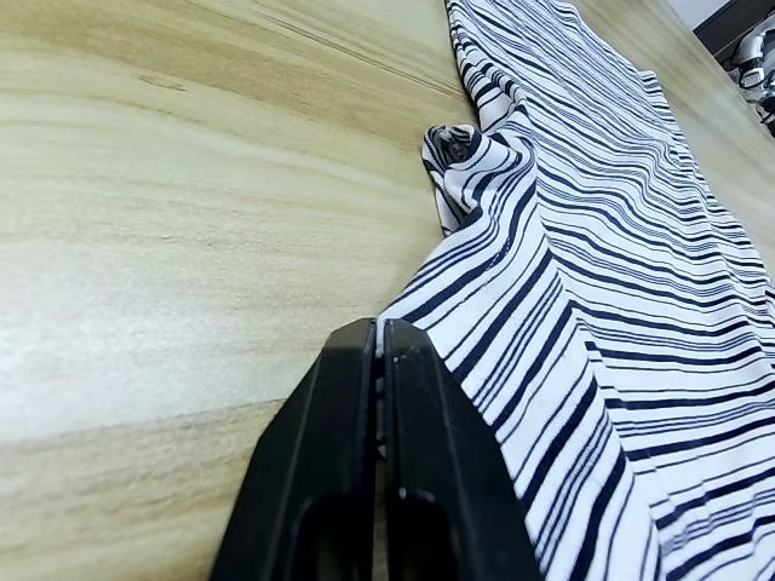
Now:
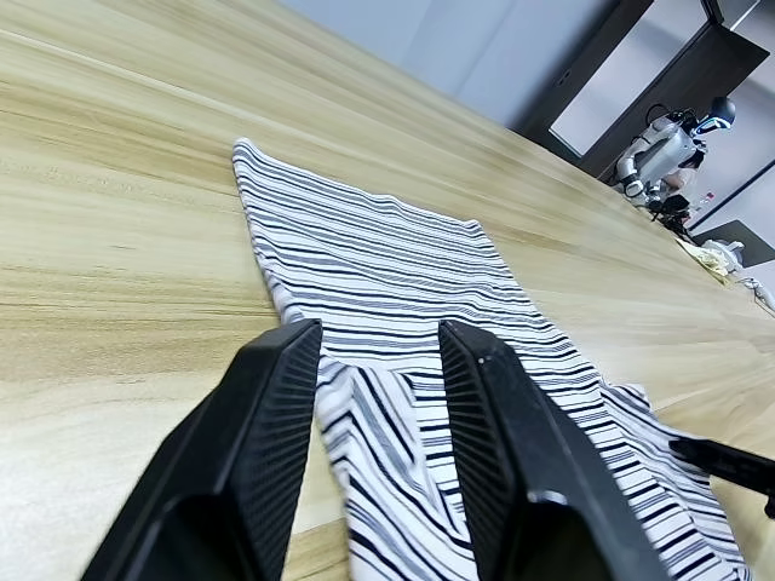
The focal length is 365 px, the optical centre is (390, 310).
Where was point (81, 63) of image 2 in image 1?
out of view
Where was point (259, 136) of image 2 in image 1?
out of view
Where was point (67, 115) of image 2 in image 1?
out of view
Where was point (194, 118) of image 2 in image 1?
out of view
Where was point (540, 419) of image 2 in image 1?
on the gripper
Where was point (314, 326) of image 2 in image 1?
on the gripper
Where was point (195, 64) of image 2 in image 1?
out of view
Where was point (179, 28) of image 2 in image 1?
out of view
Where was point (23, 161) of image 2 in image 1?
out of view
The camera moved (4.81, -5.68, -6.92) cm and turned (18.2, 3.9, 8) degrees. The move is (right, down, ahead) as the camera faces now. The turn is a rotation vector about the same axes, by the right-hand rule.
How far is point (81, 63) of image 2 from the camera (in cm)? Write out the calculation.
In image 1: out of view, so can't triangulate
Depth: about 26.8 cm
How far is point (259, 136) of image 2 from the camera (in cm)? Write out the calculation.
In image 1: out of view, so can't triangulate
Depth: about 33.3 cm
